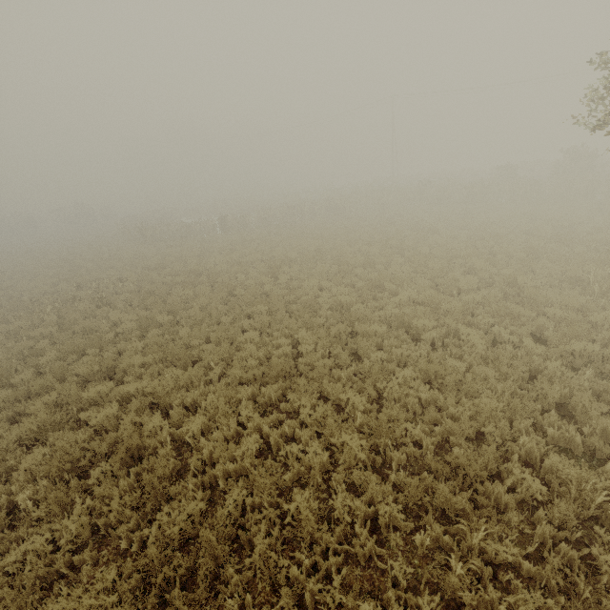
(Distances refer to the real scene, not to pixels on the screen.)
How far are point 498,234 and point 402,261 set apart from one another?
6.20 metres

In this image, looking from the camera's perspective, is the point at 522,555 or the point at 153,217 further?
the point at 153,217

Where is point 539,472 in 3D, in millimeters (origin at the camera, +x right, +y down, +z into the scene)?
(3858, 2746, 5008)

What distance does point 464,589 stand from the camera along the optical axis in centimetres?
350

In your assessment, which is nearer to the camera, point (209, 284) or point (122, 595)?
point (122, 595)

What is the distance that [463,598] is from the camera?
3.54 metres

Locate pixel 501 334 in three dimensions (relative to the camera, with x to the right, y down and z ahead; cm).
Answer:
(525, 78, 813)

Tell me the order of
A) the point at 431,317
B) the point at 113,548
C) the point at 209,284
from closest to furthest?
the point at 113,548 → the point at 431,317 → the point at 209,284

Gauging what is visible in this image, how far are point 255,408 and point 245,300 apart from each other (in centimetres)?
610

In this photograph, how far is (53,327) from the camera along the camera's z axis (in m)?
11.7

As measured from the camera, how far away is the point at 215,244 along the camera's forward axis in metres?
22.1

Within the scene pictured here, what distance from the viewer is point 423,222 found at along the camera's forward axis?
2030 cm

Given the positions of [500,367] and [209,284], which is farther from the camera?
[209,284]

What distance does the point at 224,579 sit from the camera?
4.20 meters

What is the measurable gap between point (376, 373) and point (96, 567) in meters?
5.80

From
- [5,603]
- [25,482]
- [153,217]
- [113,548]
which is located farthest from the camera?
[153,217]

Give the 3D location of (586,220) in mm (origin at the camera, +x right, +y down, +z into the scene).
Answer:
(15583, -4667, 16875)

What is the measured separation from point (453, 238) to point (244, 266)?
1143cm

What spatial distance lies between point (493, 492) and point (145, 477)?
544 centimetres

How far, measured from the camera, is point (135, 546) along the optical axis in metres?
4.60

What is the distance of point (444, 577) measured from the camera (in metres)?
3.56
